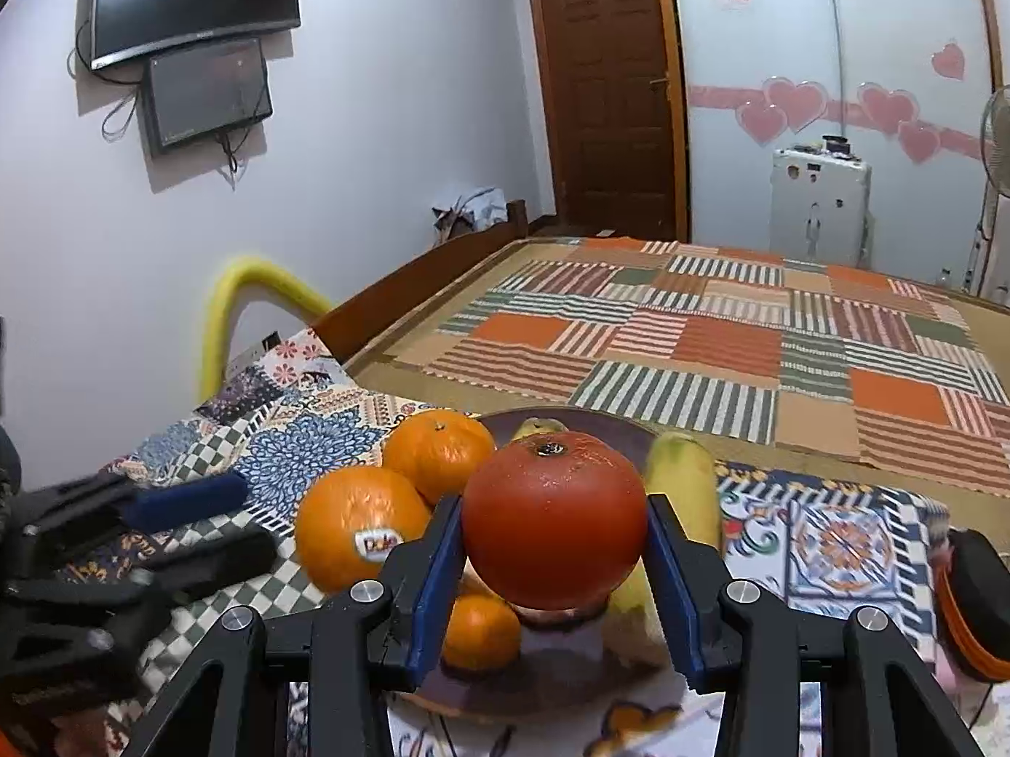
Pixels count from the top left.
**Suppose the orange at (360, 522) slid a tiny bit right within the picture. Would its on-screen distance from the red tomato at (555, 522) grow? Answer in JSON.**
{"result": "no"}

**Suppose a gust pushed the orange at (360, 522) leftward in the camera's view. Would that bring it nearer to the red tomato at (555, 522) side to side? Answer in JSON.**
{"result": "no"}

